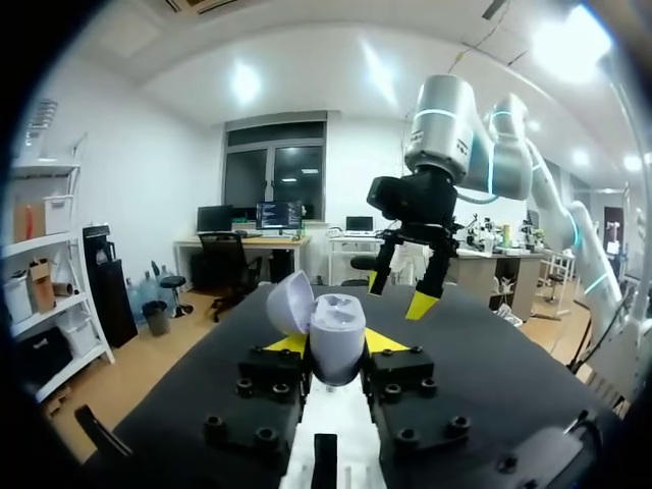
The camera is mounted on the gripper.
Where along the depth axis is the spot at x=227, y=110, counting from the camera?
2.21 meters
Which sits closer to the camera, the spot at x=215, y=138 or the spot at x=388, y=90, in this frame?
the spot at x=388, y=90
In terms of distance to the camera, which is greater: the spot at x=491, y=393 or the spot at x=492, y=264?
the spot at x=492, y=264
